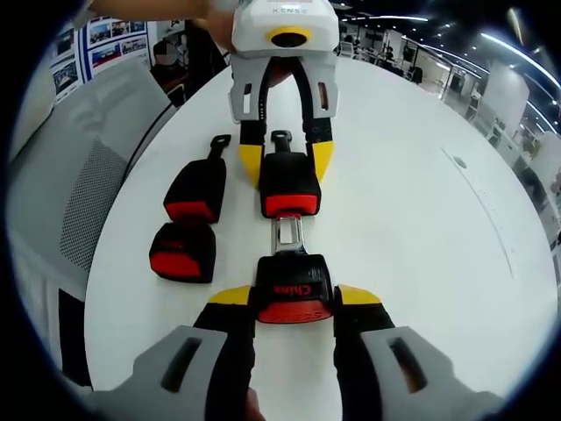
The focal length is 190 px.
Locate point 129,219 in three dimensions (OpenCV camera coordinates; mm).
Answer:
(-184, 11, 162)

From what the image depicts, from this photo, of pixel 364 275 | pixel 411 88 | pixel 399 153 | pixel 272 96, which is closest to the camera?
pixel 364 275

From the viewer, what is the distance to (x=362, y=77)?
488 millimetres

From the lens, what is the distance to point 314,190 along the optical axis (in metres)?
0.15

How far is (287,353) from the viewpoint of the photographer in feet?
0.33

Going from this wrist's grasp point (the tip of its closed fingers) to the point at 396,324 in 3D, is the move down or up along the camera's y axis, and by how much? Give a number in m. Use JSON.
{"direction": "down", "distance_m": 0.030}

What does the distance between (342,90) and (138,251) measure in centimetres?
50.1

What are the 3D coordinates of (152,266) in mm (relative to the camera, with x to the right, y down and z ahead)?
(-103, 43, 113)

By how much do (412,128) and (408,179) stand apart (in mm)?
179

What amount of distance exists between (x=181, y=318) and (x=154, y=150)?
27.2 cm

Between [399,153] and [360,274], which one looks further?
[399,153]

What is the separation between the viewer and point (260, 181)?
0.16 m

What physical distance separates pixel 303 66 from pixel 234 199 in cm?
14.6

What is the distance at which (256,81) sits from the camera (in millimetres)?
130

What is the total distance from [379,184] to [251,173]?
152mm

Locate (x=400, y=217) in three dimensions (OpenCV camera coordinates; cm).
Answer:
(12.7, 0.7, 17.9)

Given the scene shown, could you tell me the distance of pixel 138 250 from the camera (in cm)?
14.1

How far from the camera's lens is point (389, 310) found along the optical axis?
118 mm

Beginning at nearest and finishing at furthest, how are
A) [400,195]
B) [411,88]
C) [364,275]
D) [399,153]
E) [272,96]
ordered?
[364,275] < [400,195] < [399,153] < [272,96] < [411,88]

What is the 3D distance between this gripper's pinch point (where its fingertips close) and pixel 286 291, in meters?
0.02

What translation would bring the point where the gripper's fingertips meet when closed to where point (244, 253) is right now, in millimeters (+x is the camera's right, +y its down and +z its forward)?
(-38, -26, 23)

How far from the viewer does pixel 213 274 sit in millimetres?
135

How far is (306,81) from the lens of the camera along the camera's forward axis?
13.7 centimetres

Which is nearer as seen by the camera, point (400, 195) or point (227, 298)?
point (227, 298)

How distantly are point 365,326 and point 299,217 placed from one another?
0.345 feet

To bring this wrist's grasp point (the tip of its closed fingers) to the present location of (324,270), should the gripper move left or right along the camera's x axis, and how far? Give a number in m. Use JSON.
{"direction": "right", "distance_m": 0.022}

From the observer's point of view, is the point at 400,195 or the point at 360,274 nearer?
the point at 360,274
